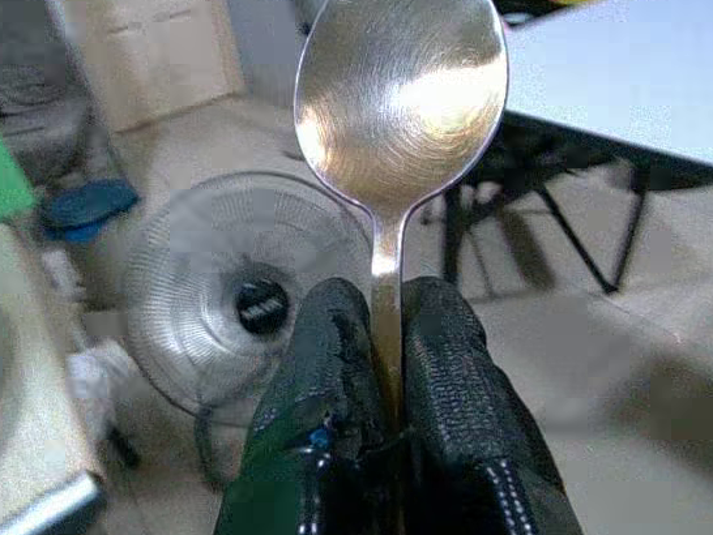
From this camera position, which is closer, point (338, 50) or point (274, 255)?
point (338, 50)

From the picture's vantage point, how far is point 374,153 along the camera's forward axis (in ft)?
0.372

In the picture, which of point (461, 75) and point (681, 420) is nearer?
point (461, 75)

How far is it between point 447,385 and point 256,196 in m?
0.823

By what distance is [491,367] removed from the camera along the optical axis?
0.071 meters

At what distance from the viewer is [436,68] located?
11.1cm

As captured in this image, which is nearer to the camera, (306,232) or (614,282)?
(306,232)

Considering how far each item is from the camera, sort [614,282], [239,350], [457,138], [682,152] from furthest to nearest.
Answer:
[614,282] > [239,350] > [682,152] > [457,138]

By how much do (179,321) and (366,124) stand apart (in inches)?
30.09

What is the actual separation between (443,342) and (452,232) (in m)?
0.676

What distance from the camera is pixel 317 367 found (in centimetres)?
7.0

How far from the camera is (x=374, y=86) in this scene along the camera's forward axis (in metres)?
0.114

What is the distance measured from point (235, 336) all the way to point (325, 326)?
78.8 centimetres

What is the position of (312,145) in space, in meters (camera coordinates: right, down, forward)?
(-0.010, -0.027, 0.118)

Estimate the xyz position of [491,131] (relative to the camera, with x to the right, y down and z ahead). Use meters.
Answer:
(0.028, -0.028, 0.109)

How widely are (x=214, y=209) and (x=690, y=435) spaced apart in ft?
2.828

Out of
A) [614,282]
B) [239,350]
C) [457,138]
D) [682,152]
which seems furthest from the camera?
[614,282]

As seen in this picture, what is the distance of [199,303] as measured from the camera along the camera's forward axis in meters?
0.823

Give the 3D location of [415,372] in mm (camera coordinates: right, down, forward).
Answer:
(8, 14, 72)

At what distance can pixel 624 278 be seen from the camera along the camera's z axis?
1212mm

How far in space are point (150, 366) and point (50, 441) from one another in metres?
0.591

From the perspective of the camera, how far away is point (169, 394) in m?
0.856

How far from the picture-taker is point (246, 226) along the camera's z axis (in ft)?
2.833
